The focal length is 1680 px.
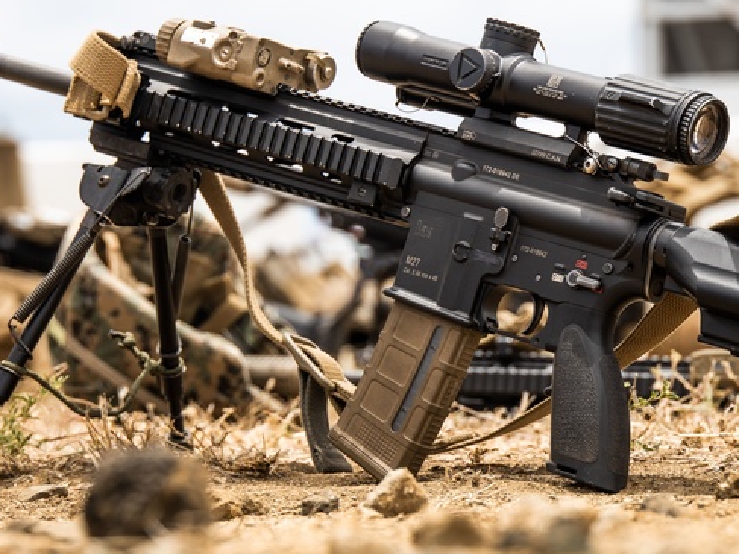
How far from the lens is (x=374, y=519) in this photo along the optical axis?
3.11 metres

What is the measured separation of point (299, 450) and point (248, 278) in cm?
60

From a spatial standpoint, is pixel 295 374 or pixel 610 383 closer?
pixel 610 383

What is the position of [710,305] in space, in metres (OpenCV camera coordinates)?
(0.71, 0.06, 3.48)

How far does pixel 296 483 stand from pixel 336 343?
240 cm

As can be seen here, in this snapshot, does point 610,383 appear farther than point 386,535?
Yes

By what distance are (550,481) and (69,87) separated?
1.55 meters

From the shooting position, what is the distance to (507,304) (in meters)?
6.01

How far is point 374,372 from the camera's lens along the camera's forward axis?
3.86 metres

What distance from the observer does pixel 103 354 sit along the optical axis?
5.03 meters

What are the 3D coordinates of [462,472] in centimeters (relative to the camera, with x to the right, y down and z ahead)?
(22, 46, 400)

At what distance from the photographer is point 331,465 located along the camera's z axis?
13.5 ft

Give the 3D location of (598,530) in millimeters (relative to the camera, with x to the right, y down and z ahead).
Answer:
(351, 388, 2585)

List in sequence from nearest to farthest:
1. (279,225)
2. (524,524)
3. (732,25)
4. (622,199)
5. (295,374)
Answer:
1. (524,524)
2. (622,199)
3. (295,374)
4. (279,225)
5. (732,25)

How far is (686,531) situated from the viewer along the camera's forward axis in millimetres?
2693

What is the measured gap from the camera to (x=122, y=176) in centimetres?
412

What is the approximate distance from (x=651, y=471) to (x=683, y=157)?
836 millimetres

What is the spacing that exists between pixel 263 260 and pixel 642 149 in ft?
15.6

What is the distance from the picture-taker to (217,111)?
4053 mm

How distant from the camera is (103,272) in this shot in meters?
5.09

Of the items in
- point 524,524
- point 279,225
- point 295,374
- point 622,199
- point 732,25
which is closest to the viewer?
point 524,524

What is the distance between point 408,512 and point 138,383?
3.13ft

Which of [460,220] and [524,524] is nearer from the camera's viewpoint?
[524,524]
